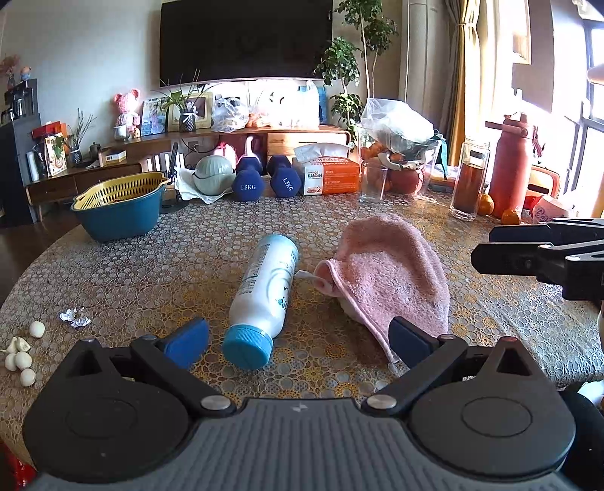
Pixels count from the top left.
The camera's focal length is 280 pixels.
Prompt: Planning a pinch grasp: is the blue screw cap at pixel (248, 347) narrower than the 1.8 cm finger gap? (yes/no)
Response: no

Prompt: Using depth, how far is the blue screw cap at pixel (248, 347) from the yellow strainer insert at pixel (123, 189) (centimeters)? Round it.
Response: 47 cm

